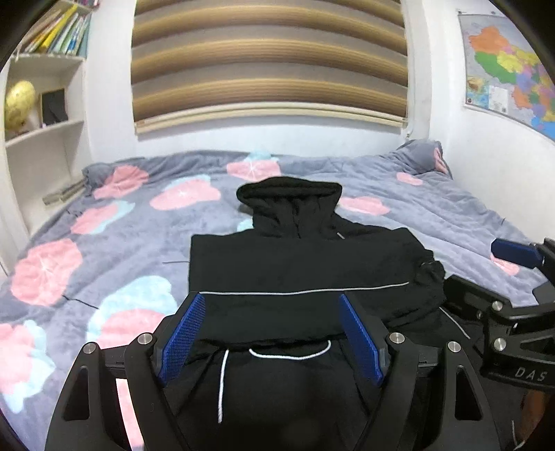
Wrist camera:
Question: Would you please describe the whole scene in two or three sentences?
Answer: Black fabric that looks like clothing is spread out on a grey bed cover with a pink and pale blue floral pattern. Behind it is a window with a striped brown blind, with white shelves on the left and a colourful map on the wall to the right. Two blue gripper fingers and black mechanical parts are visible in the foreground.

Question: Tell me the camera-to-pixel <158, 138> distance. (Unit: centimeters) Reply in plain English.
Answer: About 78 cm.

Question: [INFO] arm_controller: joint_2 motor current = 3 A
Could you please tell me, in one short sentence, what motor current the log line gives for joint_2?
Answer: The motor current for joint_2 is 3 A.

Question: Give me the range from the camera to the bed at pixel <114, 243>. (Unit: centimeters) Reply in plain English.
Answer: 42 cm.

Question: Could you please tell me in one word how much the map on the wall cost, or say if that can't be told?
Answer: Unknown

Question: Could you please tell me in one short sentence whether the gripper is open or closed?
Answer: The gripper is open.

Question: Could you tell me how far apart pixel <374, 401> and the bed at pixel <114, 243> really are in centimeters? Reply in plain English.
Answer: It's about 58 cm.

